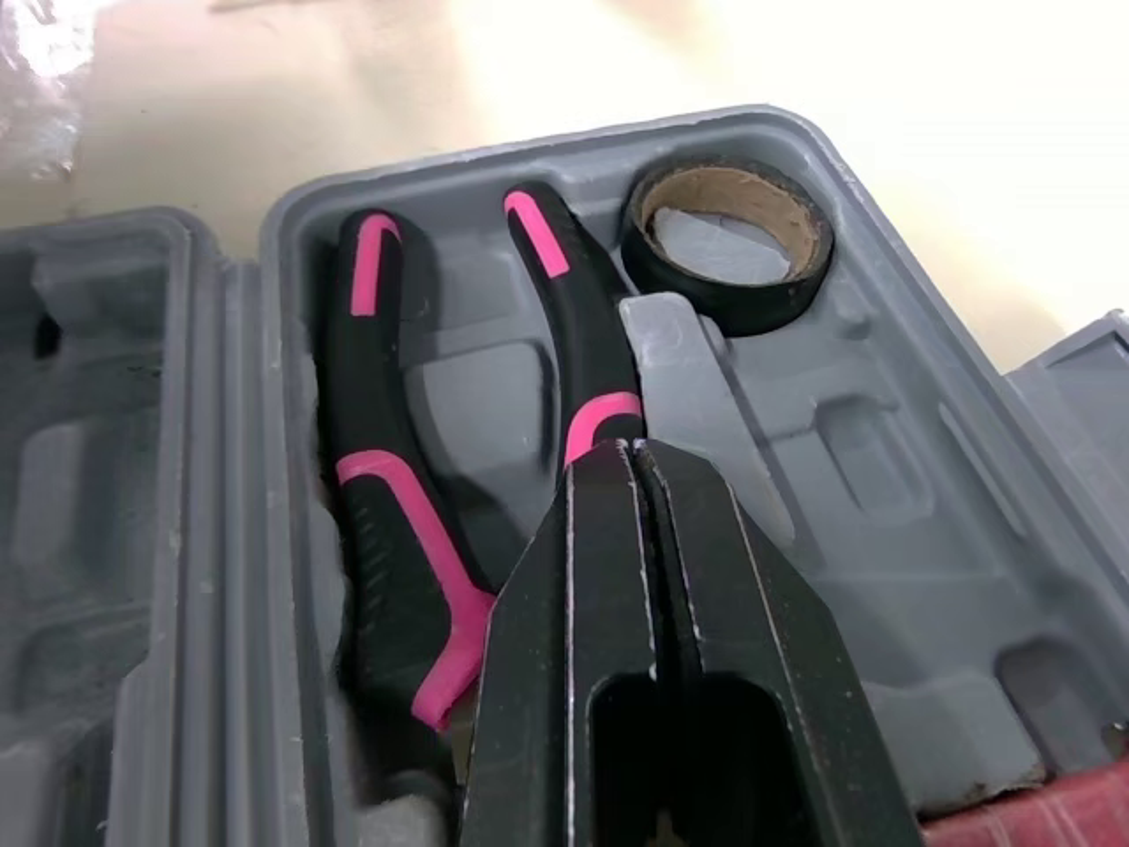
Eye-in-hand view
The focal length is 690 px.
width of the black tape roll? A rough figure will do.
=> roughly 40 millimetres
